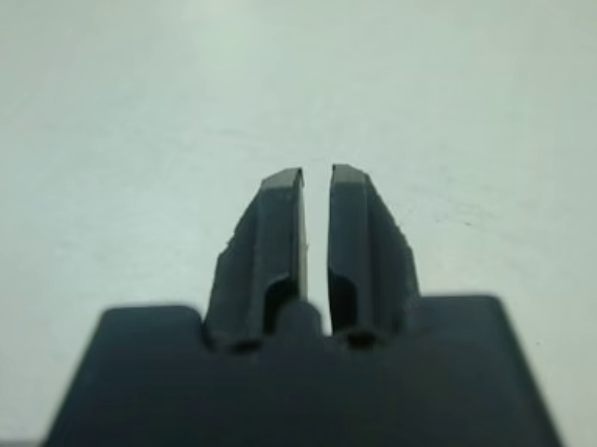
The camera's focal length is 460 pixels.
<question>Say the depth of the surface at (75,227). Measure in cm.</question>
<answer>19.8 centimetres.</answer>
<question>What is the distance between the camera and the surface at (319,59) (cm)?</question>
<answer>30.7 centimetres.</answer>
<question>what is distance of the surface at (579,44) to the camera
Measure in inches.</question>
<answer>13.1 inches.</answer>
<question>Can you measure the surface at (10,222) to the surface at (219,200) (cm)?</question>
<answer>8.8 centimetres.</answer>
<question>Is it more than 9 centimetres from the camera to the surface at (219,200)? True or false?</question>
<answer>True.</answer>
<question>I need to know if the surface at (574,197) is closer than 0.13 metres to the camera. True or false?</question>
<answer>False.</answer>
